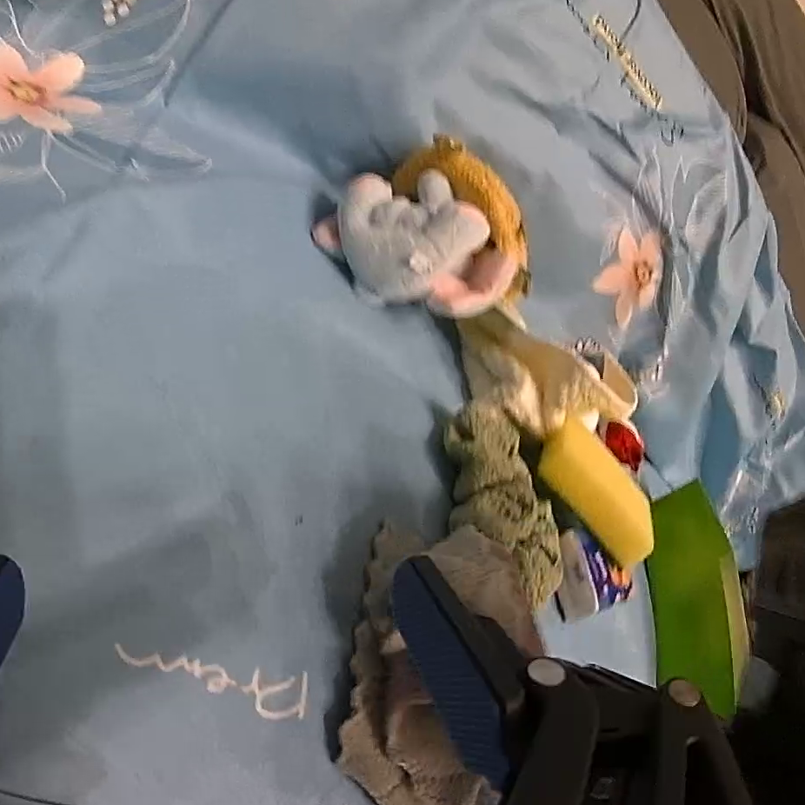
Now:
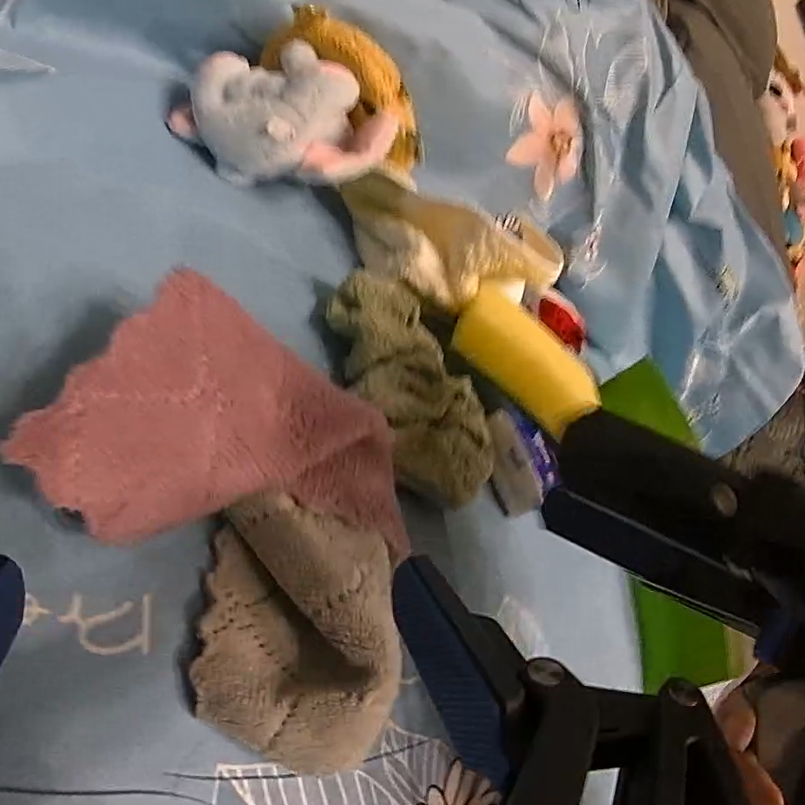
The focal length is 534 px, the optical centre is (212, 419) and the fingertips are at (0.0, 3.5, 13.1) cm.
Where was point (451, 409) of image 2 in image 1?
[535, 529]
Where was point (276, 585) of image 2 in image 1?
[402, 669]
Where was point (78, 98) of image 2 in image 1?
[240, 202]
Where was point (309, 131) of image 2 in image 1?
[443, 266]
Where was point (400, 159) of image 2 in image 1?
[511, 294]
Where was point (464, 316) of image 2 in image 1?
[550, 444]
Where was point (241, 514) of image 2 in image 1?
[382, 611]
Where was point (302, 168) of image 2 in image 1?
[431, 298]
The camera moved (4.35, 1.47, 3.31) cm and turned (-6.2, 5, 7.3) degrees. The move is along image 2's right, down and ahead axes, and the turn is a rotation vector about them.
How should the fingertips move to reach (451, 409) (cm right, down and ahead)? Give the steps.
In image 1: (535, 529)
Lens distortion: too large to triangulate
Estimated depth ~ 22.2 cm
Right of the camera ~ 10.7 cm
Down from the camera ~ -0.5 cm
From the fingertips = (right, down, depth) - fingertips = (10.7, -0.5, 22.2) - (0.0, 3.5, 13.1) = (10.7, -4.0, 9.1) cm
Between the fingers? no
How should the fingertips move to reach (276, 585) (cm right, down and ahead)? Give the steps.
In image 1: (402, 669)
Lens distortion: too large to triangulate
Estimated depth ~ 14.9 cm
Right of the camera ~ 1.9 cm
Down from the camera ~ 4.8 cm
From the fingertips = (right, down, depth) - fingertips = (1.9, 4.8, 14.9) - (0.0, 3.5, 13.1) = (1.9, 1.3, 1.8) cm
Between the fingers? maybe
